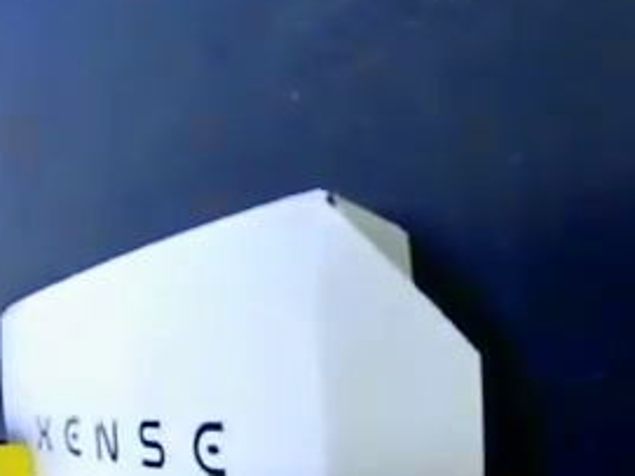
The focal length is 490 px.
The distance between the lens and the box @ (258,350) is 11.3 centimetres.
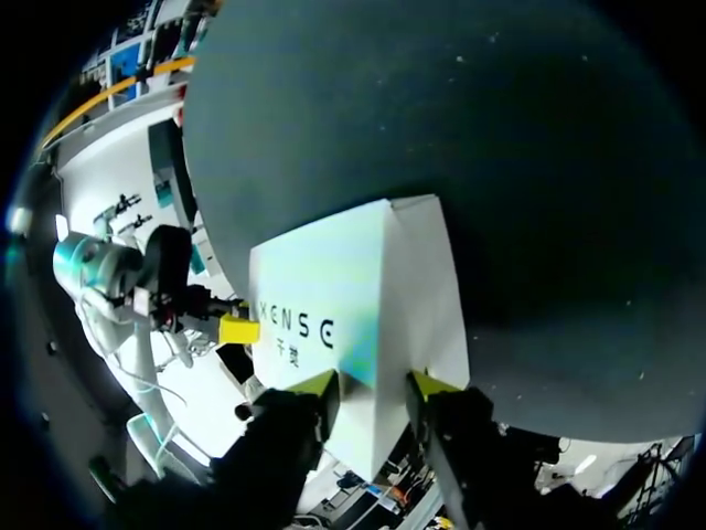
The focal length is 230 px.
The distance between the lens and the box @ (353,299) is 10.3 centimetres.
